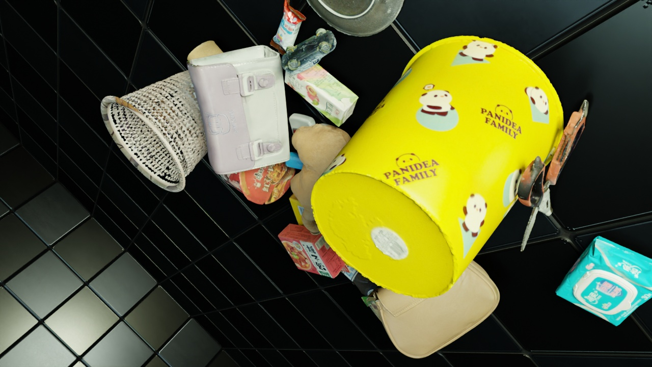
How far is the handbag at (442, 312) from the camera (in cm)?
82.7
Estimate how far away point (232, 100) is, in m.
0.75
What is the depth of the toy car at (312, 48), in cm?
70.2
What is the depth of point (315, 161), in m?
0.80
